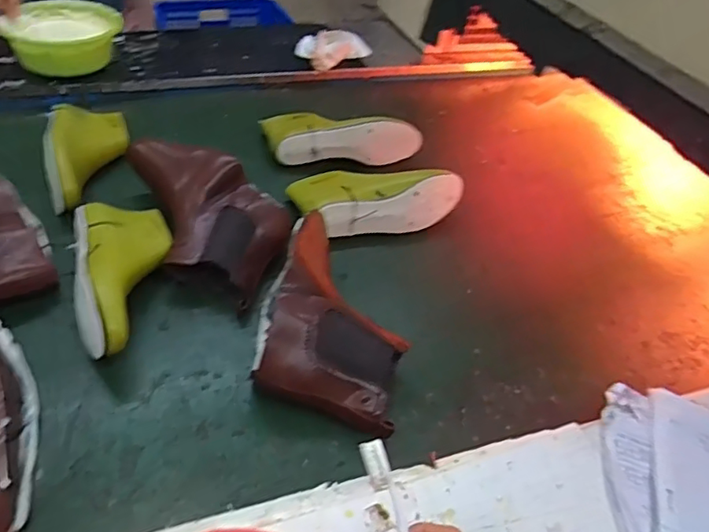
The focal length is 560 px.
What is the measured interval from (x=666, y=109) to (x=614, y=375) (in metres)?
0.344

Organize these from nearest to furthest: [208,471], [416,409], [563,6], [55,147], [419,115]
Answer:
[208,471] < [416,409] < [55,147] < [563,6] < [419,115]

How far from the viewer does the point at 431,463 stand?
1.791ft

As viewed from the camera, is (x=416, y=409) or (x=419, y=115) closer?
(x=416, y=409)

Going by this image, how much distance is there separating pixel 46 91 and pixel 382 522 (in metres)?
0.833

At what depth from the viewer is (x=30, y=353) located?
21.84 inches

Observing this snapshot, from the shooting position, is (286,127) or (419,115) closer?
(286,127)

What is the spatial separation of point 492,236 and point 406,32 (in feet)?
1.673

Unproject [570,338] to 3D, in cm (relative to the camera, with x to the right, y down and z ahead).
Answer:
(27.3, 9.3, 77.6)

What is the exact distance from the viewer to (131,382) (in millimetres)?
578

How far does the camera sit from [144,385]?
573 millimetres

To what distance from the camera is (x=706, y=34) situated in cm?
76.5

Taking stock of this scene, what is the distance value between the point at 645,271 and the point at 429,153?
1.343 ft

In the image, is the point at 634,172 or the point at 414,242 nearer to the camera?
the point at 414,242

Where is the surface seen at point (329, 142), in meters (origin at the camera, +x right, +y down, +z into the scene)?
(-0.041, -0.191, 0.869)

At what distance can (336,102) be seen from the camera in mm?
1106

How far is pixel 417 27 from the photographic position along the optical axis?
1219mm

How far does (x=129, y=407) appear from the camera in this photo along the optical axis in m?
0.546

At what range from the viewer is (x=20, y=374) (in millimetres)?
536

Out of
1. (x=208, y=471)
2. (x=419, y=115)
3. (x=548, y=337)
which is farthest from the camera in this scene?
(x=419, y=115)

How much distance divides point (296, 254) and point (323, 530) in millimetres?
263

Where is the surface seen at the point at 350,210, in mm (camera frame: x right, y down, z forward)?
(-8, -75, 762)

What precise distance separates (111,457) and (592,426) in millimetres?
474
